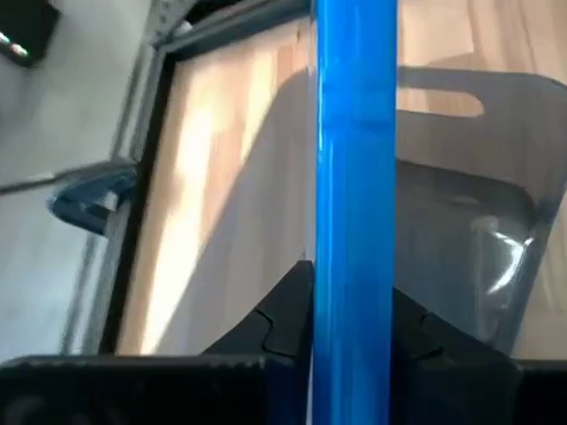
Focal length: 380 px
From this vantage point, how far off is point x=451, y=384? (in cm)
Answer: ~4.8 cm.
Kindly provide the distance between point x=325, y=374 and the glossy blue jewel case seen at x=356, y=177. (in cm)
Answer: ~3.4 cm.
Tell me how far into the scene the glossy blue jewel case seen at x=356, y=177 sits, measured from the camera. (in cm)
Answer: ~6.5 cm.
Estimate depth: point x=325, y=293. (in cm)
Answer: ~6.6 cm.
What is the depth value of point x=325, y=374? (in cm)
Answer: ~6.5 cm.
